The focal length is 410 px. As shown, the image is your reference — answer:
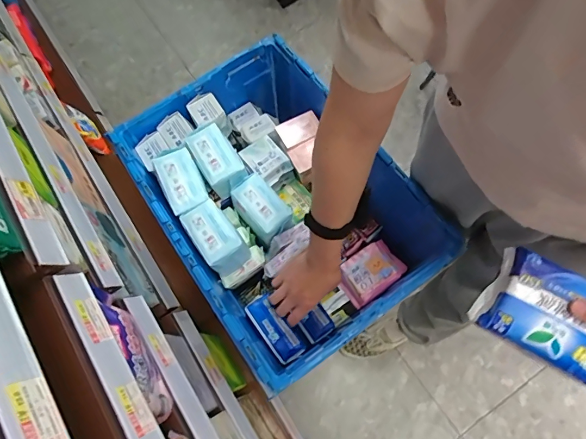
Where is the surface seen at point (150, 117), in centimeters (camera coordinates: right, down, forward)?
(-29.5, -21.2, 85.1)

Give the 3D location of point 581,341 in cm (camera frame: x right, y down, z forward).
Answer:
(29.6, 12.5, 42.1)

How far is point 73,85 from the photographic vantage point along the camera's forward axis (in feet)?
5.398

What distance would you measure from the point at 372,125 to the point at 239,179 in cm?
39.0

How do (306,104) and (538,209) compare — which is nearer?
(538,209)

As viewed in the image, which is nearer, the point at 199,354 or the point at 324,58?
the point at 199,354

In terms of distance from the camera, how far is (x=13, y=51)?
1179mm

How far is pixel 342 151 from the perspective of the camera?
0.475 meters

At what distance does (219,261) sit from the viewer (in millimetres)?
714

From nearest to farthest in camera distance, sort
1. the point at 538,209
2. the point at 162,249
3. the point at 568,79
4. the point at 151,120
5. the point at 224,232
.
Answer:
1. the point at 568,79
2. the point at 538,209
3. the point at 224,232
4. the point at 151,120
5. the point at 162,249

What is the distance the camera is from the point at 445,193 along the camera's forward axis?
0.643 meters

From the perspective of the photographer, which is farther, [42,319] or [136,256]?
[136,256]

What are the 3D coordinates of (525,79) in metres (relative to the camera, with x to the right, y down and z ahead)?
(0.176, -0.106, 0.312)

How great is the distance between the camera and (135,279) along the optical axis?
3.089 feet

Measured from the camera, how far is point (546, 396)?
1313 mm

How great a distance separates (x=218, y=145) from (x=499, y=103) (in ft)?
1.742

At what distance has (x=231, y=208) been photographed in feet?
2.759

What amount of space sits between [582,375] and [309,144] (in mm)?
603

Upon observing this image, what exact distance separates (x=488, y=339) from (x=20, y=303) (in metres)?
1.308

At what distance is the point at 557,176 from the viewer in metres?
0.408

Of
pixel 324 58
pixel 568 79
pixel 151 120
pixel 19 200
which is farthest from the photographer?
pixel 324 58

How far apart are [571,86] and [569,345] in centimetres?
27.3

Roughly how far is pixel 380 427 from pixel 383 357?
21.2 centimetres
